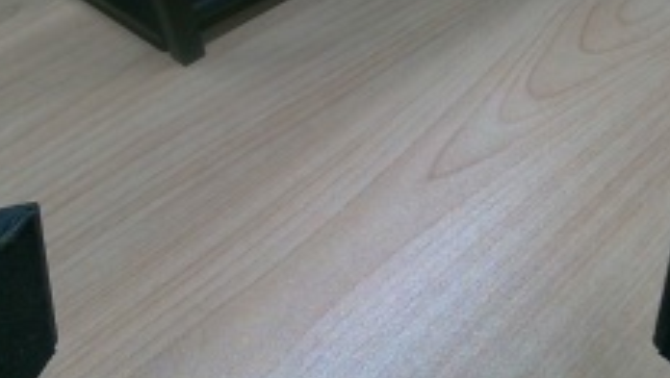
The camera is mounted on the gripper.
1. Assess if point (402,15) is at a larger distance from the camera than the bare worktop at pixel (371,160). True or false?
true
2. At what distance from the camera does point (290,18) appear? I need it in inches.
9 in
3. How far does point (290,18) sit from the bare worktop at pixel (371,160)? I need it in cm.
9 cm
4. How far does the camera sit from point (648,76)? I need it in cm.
19 cm
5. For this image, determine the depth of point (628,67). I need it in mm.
199 mm
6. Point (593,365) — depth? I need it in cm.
13 cm
